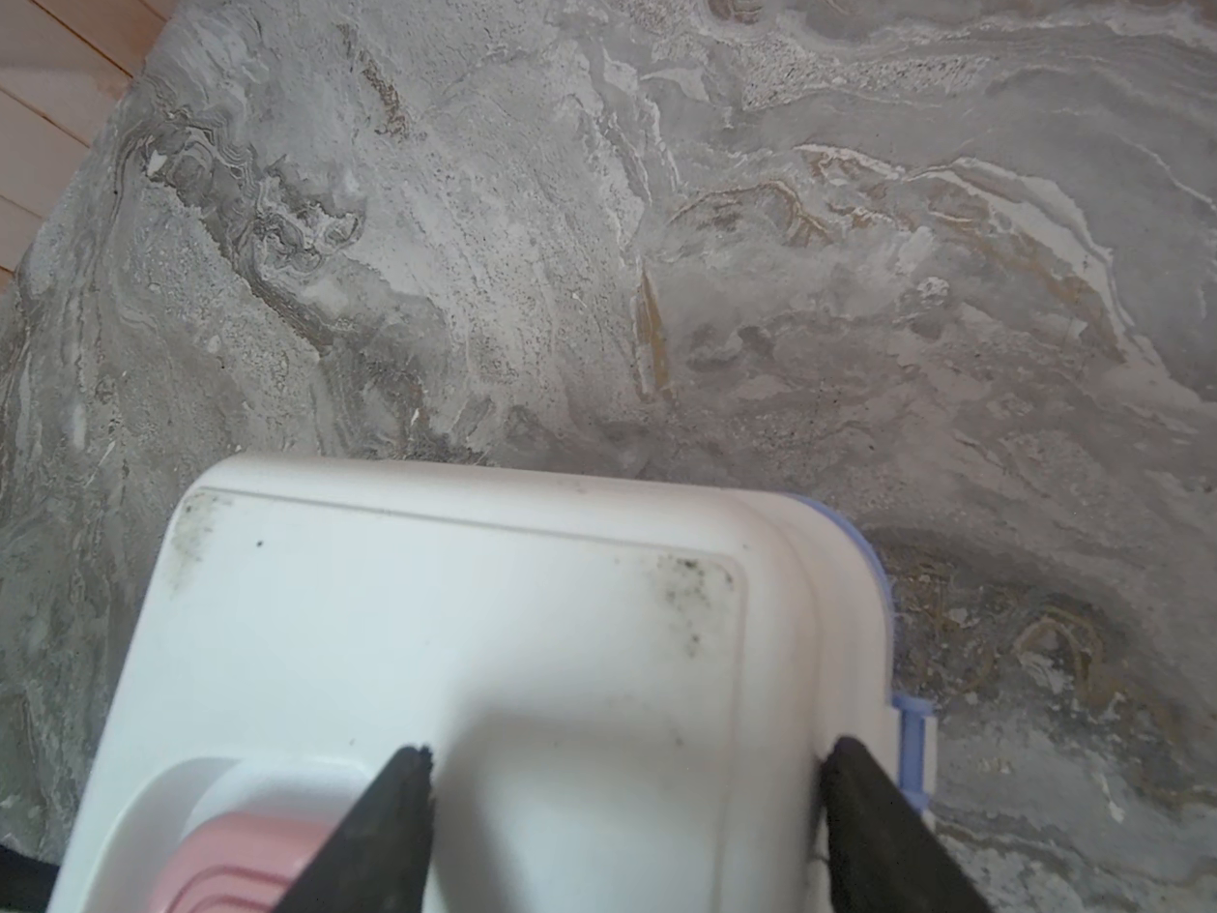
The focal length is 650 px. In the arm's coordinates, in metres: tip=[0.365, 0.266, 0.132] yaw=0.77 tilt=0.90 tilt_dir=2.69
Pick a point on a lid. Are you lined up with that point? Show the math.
Lid: at (483, 627)
Where the gripper would land if it went straight down: (604, 783)
Gap right in the picture ≈ -0.017 m
Gap up in the picture ≈ 0.020 m
Picture right, in the arm's axes = (cos(yaw), sin(yaw)) = (cos(0.77), sin(0.77)) = (0.718, 0.696)
Picture up, in the arm's axes = (-sin(yaw), cos(yaw)) = (-0.696, 0.718)
Move = gap right × picture right + gap up × picture up = -0.017 × (0.718, 0.696) + 0.020 × (-0.696, 0.718) = (-0.026, 0.003) m
New position = tip + move = (0.365, 0.266) + (-0.026, 0.003) = (0.339, 0.269) m
Length of the move = √((-0.026)² + 0.003²) = 0.026 m
Lined up (within 0.02 m)? 0.026 ≥ 0.02, so no
